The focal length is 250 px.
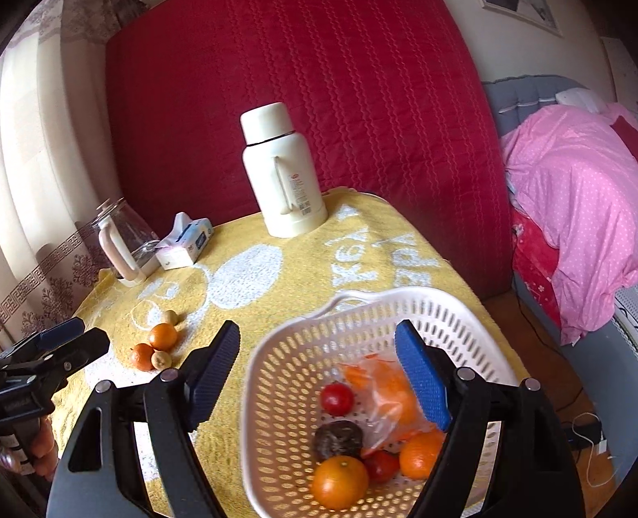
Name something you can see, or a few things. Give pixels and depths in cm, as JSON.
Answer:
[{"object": "plastic bag", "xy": [383, 392], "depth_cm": 14.8}, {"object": "white perforated basket", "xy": [359, 296], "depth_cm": 19.8}, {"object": "dark fruit", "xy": [339, 439], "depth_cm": 14.3}]

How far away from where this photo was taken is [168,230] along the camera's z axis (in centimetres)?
100.8

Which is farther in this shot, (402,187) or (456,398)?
(402,187)

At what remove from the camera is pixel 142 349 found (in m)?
0.254

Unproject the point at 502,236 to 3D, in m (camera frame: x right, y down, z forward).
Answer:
(0.846, -0.102, 0.928)

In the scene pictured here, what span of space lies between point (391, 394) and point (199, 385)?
0.412 ft

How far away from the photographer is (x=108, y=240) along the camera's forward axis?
1.196 feet

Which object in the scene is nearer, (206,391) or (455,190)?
(206,391)

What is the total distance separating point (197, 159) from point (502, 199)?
1327 mm

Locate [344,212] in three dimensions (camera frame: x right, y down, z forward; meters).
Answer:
(0.050, -0.091, 0.488)

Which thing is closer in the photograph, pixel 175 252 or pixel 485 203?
pixel 175 252

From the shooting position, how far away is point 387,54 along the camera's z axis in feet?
2.401

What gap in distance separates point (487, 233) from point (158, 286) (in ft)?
3.907

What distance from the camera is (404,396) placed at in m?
0.143

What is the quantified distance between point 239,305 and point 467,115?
108.7 centimetres

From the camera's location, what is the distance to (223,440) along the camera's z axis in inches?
6.92

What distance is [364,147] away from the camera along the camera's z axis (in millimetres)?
870

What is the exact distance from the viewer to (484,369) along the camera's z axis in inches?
5.10
